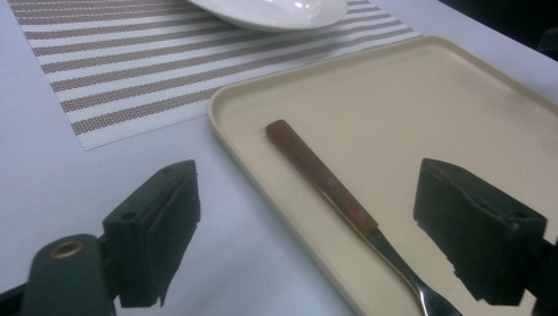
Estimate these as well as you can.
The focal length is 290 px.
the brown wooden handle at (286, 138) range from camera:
20.3 centimetres
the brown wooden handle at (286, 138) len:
10.0 centimetres
